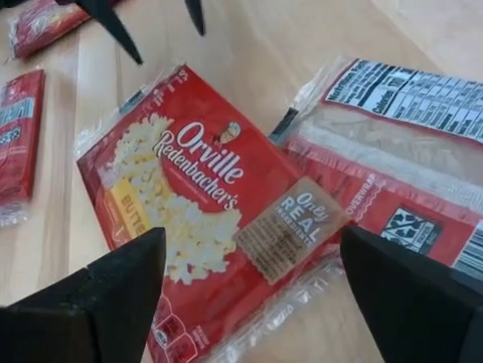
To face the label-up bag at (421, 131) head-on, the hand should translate 7.8 centimetres to the right and 2.7 centimetres up.
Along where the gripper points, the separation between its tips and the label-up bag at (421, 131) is 4.6 centimetres.
